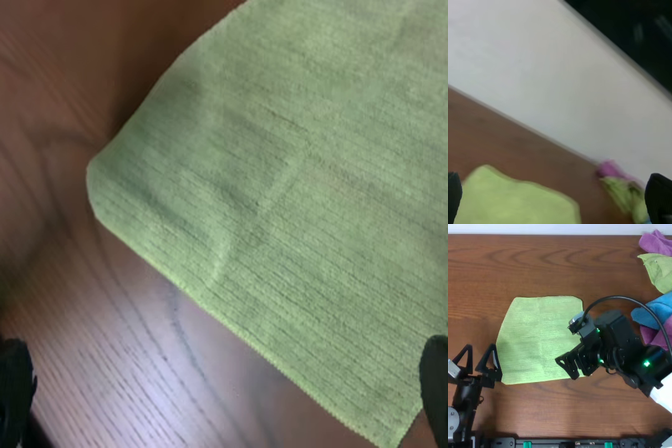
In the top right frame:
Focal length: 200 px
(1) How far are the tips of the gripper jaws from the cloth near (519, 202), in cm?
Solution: It measures 33.3cm.
